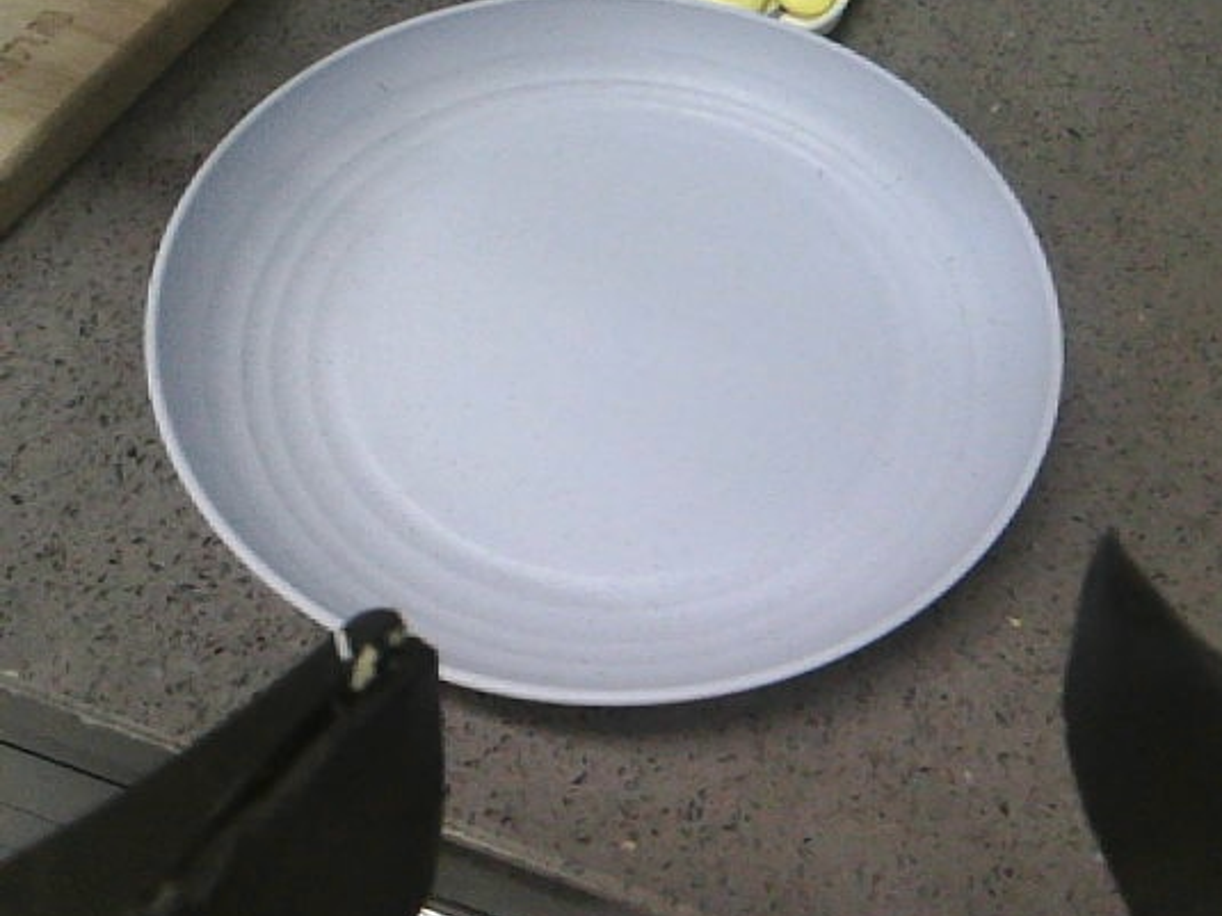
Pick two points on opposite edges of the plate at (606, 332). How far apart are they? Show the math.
Physical size ≈ 22.2 cm
Edge pixels: (145, 348), (1063, 348)
Size in pixels = 1063 - 145 = 918 px
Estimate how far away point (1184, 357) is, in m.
0.330
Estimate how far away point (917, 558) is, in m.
0.263
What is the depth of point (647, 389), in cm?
30.2
